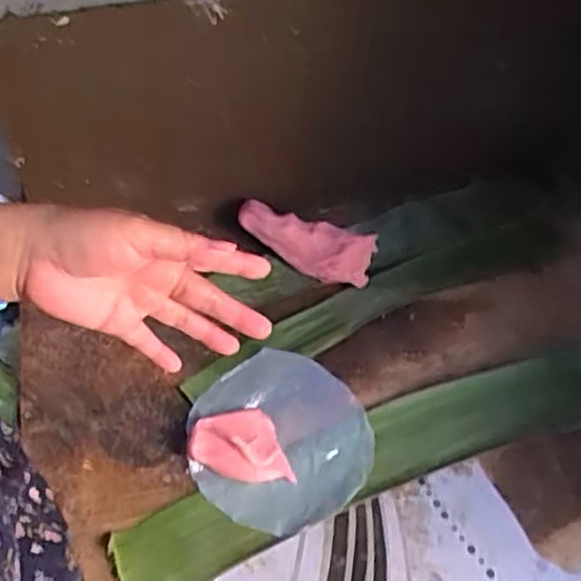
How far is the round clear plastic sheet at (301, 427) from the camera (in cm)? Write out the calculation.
Edge pixels: (280, 350), (280, 538)
True span ≈ 14.7 cm
Span in pixels = 538 − 350 = 188 px
Focal length ≈ 730 px
Distance from the camera = focal length × true span / span in pixels = 730 × 14.7 / 188 = 57.1 cm
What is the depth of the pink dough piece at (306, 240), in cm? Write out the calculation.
Edge pixels: (237, 220), (372, 261)
True span ≈ 12.8 cm
Span in pixels = √((372 − 237)² + (261 − 220)²) = 141 px
Distance from the camera = focal length × true span / span in pixels = 730 × 12.8 / 141 = 66.3 cm
